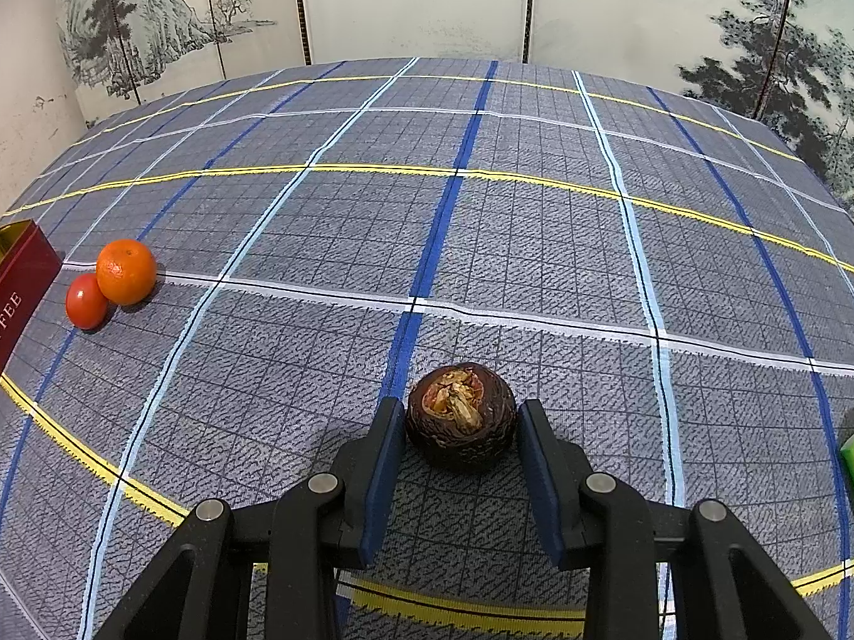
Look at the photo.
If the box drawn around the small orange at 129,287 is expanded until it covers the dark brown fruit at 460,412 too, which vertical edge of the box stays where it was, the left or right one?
left
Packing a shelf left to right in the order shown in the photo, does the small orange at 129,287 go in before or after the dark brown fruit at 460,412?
before
